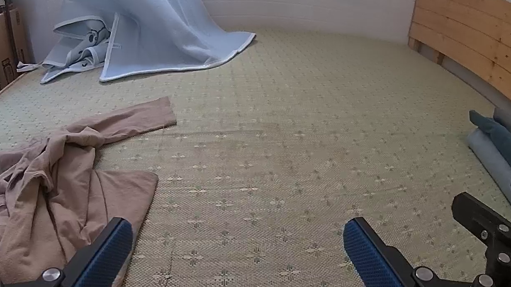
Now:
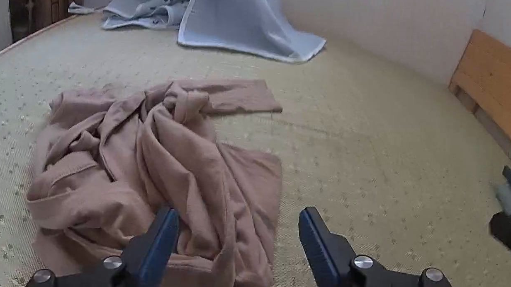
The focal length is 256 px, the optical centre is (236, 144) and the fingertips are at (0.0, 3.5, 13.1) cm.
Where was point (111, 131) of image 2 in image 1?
[15, 178]
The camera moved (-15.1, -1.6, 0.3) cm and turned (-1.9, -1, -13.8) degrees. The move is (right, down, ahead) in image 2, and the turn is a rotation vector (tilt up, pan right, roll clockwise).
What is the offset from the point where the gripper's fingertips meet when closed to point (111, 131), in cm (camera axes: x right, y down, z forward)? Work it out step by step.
In image 1: (15, 178)
Lens distortion: too large to triangulate
Depth by eye ≈ 25.6 cm
Right of the camera ≈ -13.6 cm
Down from the camera ≈ -1.4 cm
From the fingertips = (right, down, depth) - fingertips = (-13.6, -1.4, 25.6) - (0.0, 3.5, 13.1) = (-13.6, -4.9, 12.5) cm
Between the fingers? no
